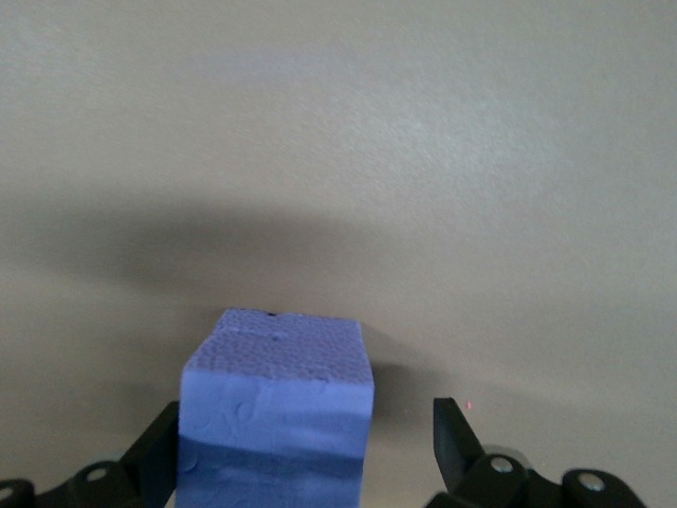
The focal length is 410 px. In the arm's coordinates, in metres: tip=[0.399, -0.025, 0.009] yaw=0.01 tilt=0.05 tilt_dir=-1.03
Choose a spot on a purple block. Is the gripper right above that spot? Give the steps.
Purple block: at (278, 386)
Where the gripper would land: (313, 404)
Gap right in the picture: about -0.009 m
Gap up in the picture: about 0.026 m
Picture right, in the arm's axes = (cos(yaw), sin(yaw)) = (cos(0.01), sin(0.01)) = (1.000, 0.010)
Picture up, in the arm's axes = (-sin(yaw), cos(yaw)) = (-0.010, 1.000)
Move = gap right * picture right + gap up * picture up = -0.009 * (1.000, 0.010) + 0.026 * (-0.010, 1.000) = (-0.009, 0.026) m
Goal = tip + move = (0.399, -0.025) + (-0.009, 0.026) = (0.390, 0.001) m
Distance to move = sqrt((-0.009)^2 + 0.026^2) = 0.028 m
Lined up (within 0.02 m)? 0.028 >= 0.02, so no
